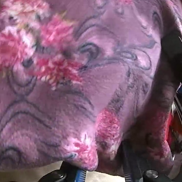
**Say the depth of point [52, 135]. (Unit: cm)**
Approx. 7.2 cm

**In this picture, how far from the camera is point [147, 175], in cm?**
Approx. 7.0 cm

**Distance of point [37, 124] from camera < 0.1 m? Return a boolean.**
True

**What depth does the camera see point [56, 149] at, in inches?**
Approx. 2.8 in

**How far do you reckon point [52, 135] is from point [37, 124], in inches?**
Approx. 0.4 in

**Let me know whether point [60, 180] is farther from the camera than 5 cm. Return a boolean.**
True

